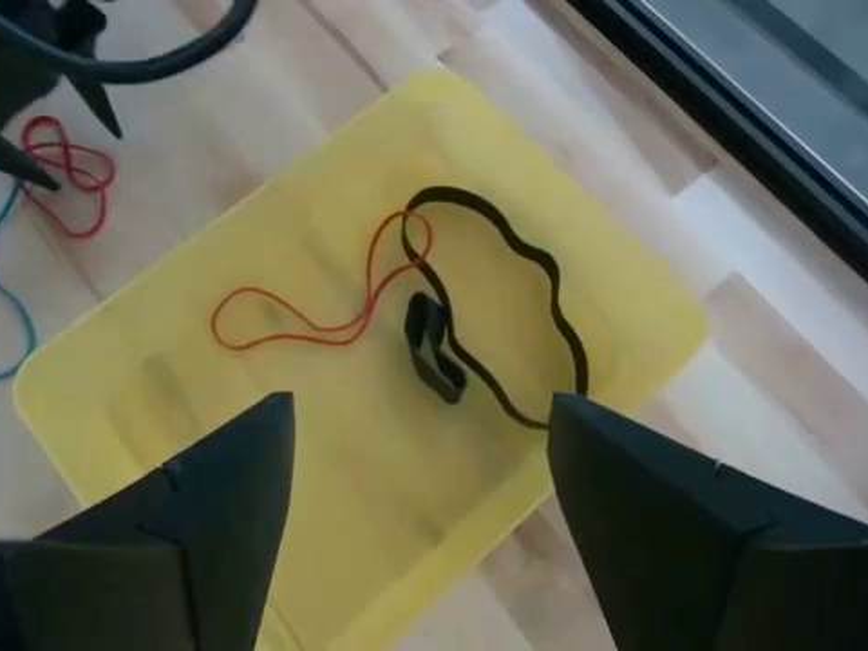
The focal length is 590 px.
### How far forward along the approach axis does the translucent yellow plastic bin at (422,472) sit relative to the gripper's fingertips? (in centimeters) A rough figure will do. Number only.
16

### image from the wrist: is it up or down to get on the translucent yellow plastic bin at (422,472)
down

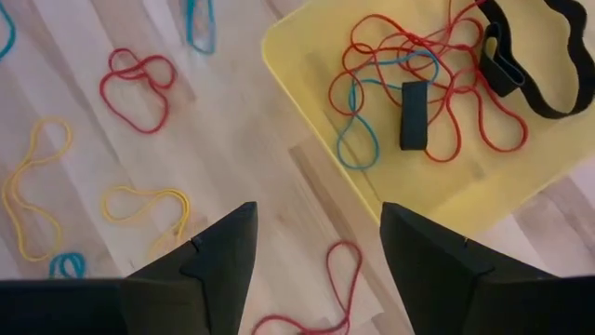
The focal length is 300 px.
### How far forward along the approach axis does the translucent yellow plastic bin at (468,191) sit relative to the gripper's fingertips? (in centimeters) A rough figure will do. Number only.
13

